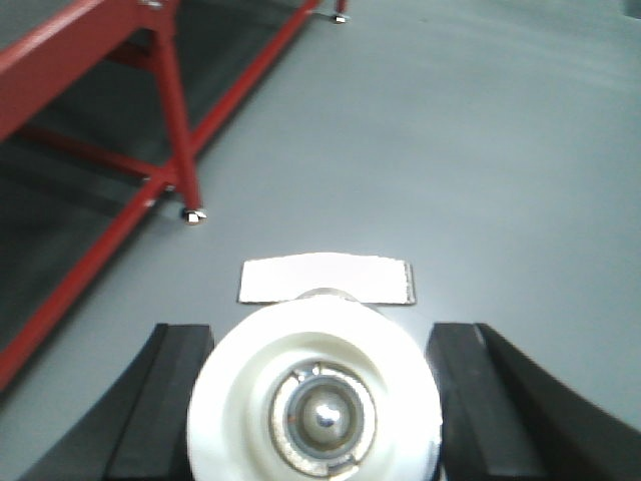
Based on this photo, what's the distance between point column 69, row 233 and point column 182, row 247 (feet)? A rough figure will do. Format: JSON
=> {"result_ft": 1}
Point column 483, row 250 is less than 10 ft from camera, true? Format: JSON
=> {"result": true}
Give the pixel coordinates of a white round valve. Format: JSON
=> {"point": [251, 402]}
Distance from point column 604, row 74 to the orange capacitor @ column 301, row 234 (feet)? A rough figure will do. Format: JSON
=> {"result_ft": null}
